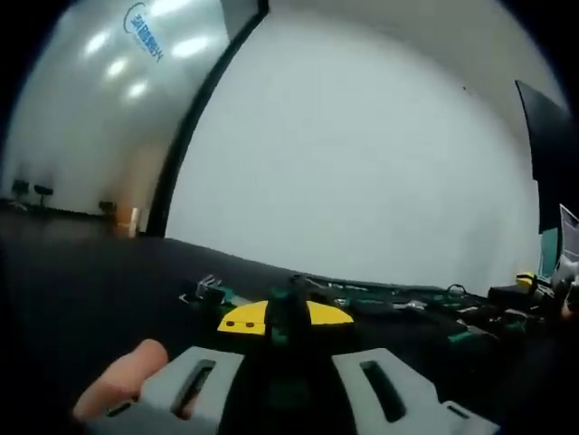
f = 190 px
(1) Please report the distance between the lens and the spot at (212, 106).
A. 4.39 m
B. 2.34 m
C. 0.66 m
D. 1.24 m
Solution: C
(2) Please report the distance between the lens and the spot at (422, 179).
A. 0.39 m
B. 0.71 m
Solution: B
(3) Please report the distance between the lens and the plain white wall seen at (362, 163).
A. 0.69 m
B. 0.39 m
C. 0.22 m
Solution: A
